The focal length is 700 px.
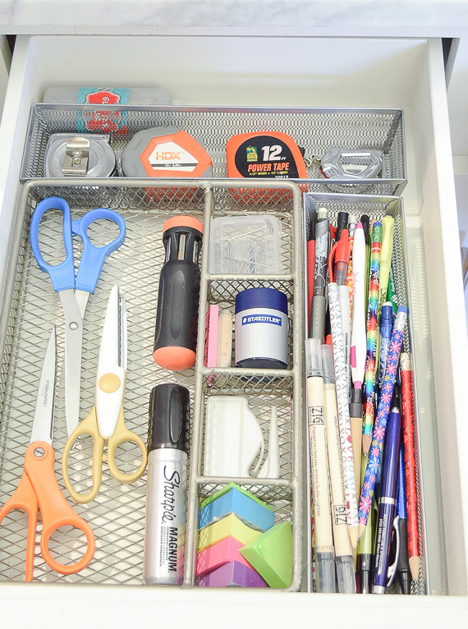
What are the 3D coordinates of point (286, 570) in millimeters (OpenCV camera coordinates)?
(40, 198, 533)

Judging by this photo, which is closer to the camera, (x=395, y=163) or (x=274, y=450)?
(x=274, y=450)

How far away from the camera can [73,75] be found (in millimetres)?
773

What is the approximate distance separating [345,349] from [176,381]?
160mm

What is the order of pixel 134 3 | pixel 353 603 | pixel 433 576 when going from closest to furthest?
1. pixel 353 603
2. pixel 433 576
3. pixel 134 3

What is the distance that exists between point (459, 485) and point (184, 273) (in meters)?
0.31

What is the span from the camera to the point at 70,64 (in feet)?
2.49

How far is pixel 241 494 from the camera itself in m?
0.56

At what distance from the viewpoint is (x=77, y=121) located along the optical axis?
765 mm

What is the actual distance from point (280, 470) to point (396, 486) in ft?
0.33

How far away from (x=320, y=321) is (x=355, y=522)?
20 cm

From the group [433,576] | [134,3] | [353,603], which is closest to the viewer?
[353,603]

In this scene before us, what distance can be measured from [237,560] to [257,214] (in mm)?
364

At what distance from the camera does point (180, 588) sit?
0.47 metres

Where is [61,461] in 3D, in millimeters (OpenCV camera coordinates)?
(-149, 127, 596)

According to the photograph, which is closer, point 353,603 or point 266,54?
point 353,603

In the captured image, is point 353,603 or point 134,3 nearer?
point 353,603

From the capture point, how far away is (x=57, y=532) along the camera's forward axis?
58 cm

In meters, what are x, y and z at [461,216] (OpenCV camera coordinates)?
(0.32, -0.14, 0.99)

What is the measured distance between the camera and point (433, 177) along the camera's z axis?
667mm

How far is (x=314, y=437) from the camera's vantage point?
1.89 feet

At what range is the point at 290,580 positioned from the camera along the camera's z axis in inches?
20.7

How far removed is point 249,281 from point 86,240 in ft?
0.57
